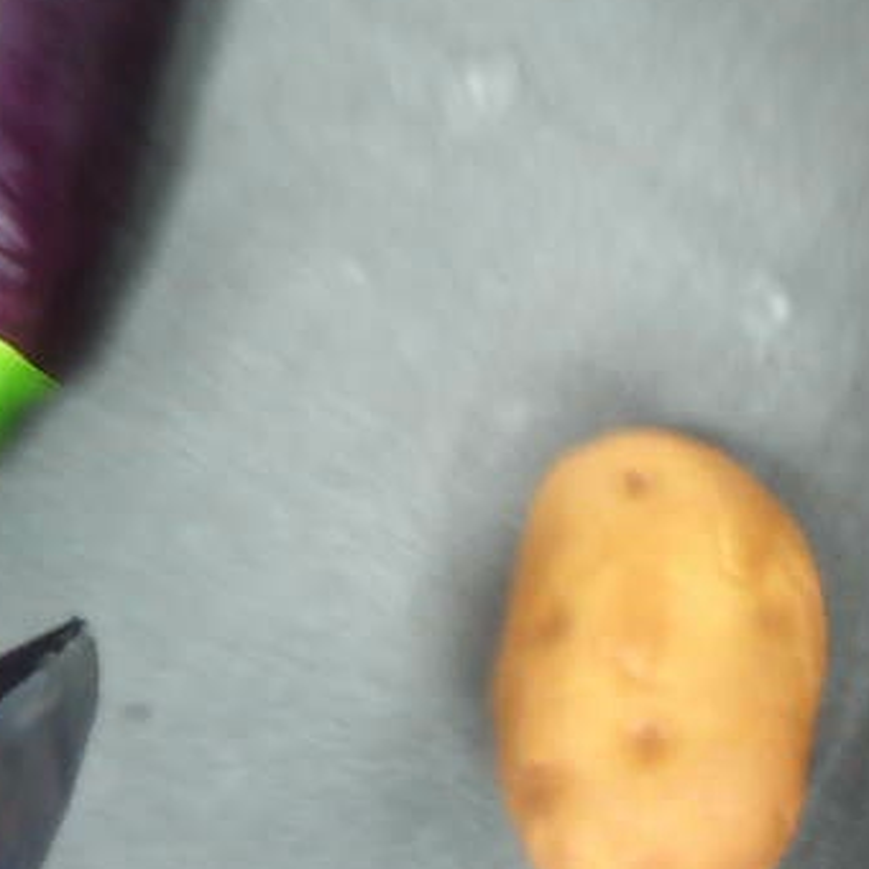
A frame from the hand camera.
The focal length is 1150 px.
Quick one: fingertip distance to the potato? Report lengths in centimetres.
I estimate 7.5 centimetres.
